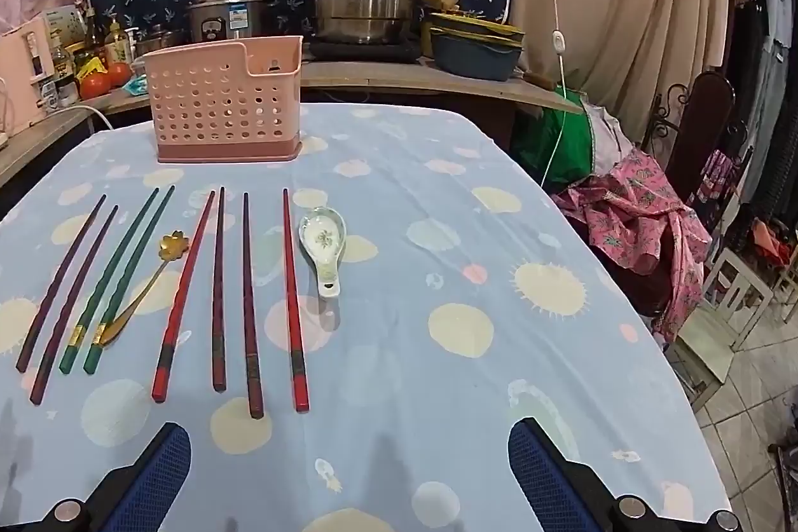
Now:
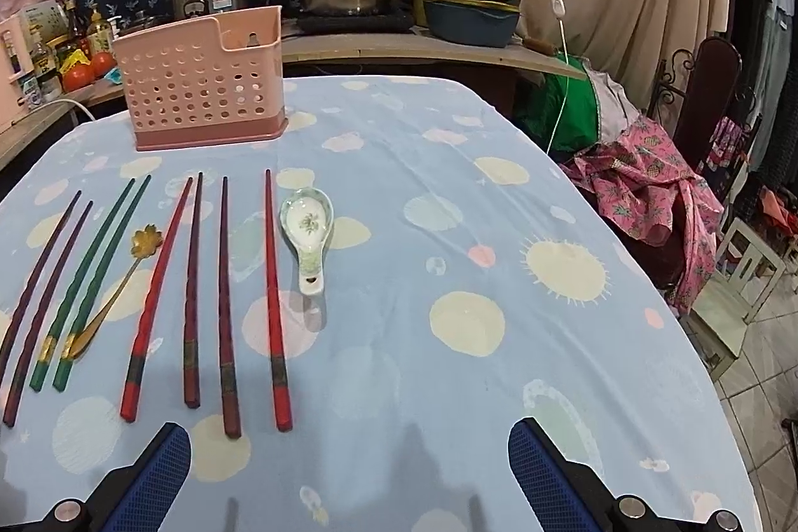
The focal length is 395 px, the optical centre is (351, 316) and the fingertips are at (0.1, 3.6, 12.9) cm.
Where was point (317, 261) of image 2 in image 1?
[333, 271]
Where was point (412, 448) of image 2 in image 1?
[412, 432]
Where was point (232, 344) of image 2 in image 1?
[255, 339]
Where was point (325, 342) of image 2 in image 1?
[337, 340]
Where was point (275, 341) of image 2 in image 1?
[294, 336]
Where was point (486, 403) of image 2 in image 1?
[475, 398]
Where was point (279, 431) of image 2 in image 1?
[297, 412]
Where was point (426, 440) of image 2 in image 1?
[423, 426]
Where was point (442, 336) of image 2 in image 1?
[439, 339]
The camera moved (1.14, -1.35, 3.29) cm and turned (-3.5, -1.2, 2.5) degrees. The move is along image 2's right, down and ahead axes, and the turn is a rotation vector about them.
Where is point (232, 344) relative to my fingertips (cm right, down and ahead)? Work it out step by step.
Same point in image 1: (255, 339)
Lens distortion: too large to triangulate
Depth by eye ≈ 21.0 cm
Right of the camera ≈ -6.5 cm
Down from the camera ≈ 1.5 cm
Offset = (right, down, depth) − fingertips = (-6.5, 1.5, 21.0) − (0.1, 3.6, 12.9) = (-6.6, -2.1, 8.1) cm
Is that point where the fingertips would close? no
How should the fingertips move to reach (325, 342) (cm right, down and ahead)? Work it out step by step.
Same point in image 1: (337, 340)
Lens distortion: small
Corrected for the turn = (337, 340) rotated by (3.5, 1.2, -2.5) degrees = (346, 316)
Shift in y = 316 − 342 = -26 px
Pixels from centre = 316 − 316 = 0 px
Depth = (focal length × move down − pixels from centre × move ahead) ÷ shift = (395 × (-1.35) − 0 × 3.29) ÷ (-26) = (-533.25 − 0) ÷ (-26) = -533.25 ÷ (-26) = 20.5 cm
Right of the camera = (x − centre x) × depth ÷ focal length = (325 − 351) × 20.5 ÷ 395 = -1.3 cm
Down from the camera = (y − centre y) × depth ÷ focal length = (342 − 316) × 20.5 ÷ 395 = 1.3 cm
Offset = (right, down, depth) − fingertips = (-1.3, 1.3, 20.5) − (0.1, 3.6, 12.9) = (-1.4, -2.3, 7.6) cm
Is that point where the fingertips would close? no
